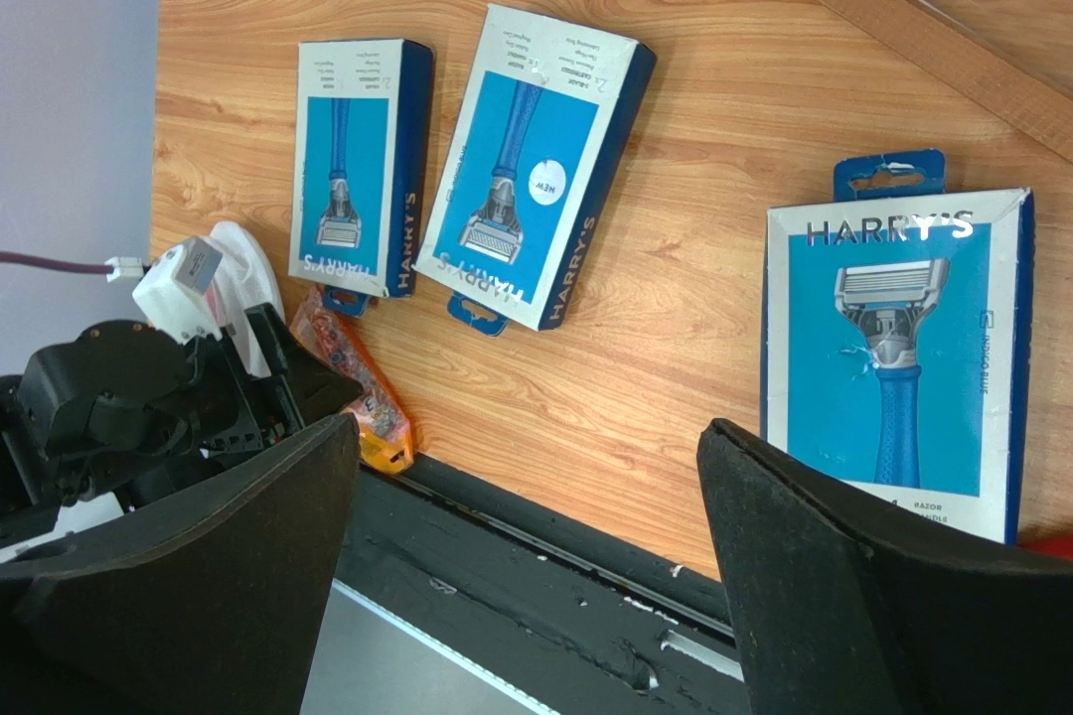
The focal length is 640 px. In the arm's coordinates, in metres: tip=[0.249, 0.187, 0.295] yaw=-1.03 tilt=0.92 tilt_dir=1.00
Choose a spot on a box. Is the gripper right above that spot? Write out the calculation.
Box: at (558, 77)
Spot straight below the gripper: (764, 348)
Gap right in the image: about -0.120 m
Gap up in the image: about 0.170 m
Image right, in the arm's axes = (cos(yaw), sin(yaw)) = (cos(-1.03), sin(-1.03)) = (0.515, -0.857)
Image up, in the arm's axes = (-sin(yaw), cos(yaw)) = (0.857, 0.515)
Move = gap right * image right + gap up * image up = -0.120 * (0.515, -0.857) + 0.170 * (0.857, 0.515) = (0.084, 0.190) m
Target = tip + move = (0.249, 0.187) + (0.084, 0.190) = (0.333, 0.377) m
Distance to move = sqrt(0.084^2 + 0.190^2) = 0.208 m
Lined up (within 0.02 m)? 0.208 >= 0.02, so no
